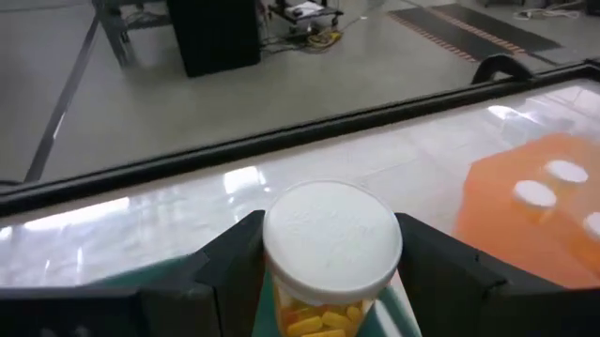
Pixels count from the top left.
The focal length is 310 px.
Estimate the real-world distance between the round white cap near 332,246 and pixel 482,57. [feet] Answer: 9.3 feet
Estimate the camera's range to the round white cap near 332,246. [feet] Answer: 0.3 feet
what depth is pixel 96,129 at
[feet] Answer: 5.7 feet
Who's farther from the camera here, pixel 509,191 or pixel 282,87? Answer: pixel 282,87
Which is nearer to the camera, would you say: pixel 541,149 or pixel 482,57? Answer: pixel 541,149
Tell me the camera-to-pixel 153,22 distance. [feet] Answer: 7.6 feet
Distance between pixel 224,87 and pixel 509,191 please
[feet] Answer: 6.8 feet
